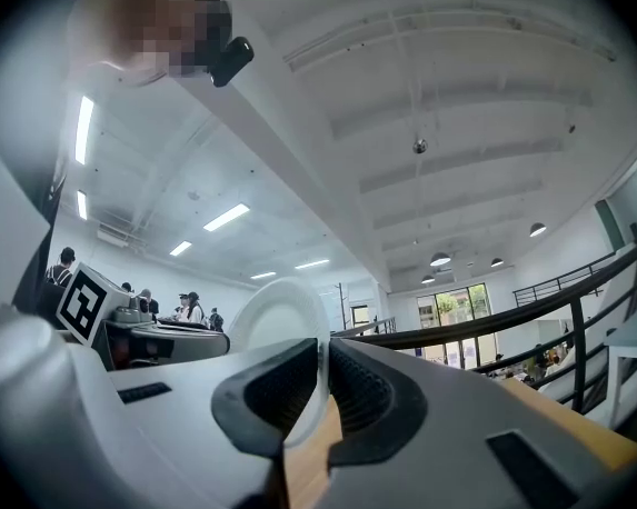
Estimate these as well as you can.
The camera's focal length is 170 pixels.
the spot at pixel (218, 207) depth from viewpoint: 3.78 m
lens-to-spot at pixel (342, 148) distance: 2.61 m
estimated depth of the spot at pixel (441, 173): 2.93 m
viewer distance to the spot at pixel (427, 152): 2.58 m
